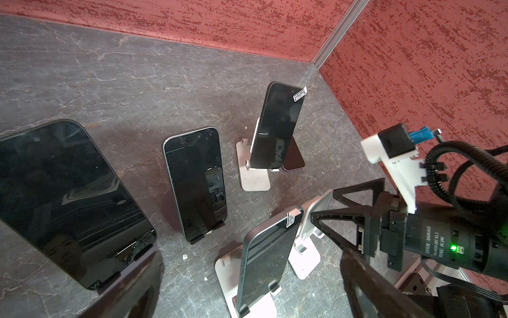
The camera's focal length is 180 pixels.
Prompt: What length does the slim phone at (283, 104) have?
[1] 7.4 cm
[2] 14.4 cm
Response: 2

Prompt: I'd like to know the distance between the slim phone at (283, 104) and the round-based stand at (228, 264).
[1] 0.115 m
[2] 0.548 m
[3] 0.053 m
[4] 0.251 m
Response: 4

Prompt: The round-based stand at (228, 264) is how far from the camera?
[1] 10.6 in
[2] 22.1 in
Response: 1

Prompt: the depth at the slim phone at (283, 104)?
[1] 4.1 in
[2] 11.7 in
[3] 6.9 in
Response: 2

